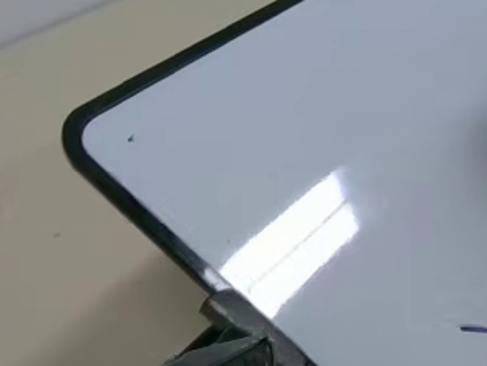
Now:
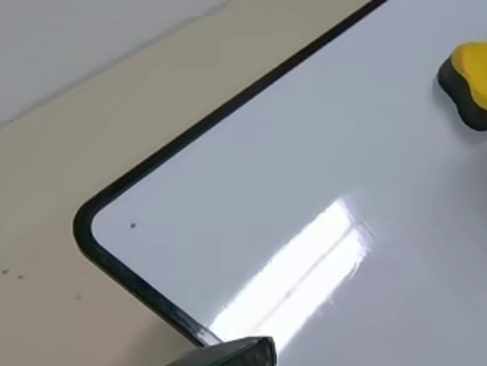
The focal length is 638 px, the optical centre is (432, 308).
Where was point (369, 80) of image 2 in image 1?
[395, 20]
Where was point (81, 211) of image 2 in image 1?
[71, 117]
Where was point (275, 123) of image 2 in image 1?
[293, 54]
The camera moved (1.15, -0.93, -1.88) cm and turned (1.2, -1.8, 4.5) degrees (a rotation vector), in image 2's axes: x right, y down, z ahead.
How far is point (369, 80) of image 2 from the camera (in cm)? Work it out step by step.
Match in image 1: (395, 20)
Lens distortion: small
Corrected for the turn = (395, 20) rotated by (-1.2, 1.8, -4.5) degrees = (394, 39)
Disparity in y = 39 - 80 = -41 px
Pixels from centre = 39 - 308 = -269 px
Depth = (focal length * move down - pixels from centre * move ahead) / disparity = (638 * (-0.93) - (-269) * (-1.88)) / (-41) = (-593.34 - 505.72) / (-41) = -1099.06 / (-41) = 26.8 cm
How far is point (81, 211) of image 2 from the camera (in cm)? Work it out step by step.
Match in image 1: (71, 117)
Lens distortion: too large to triangulate
Depth: about 19.7 cm
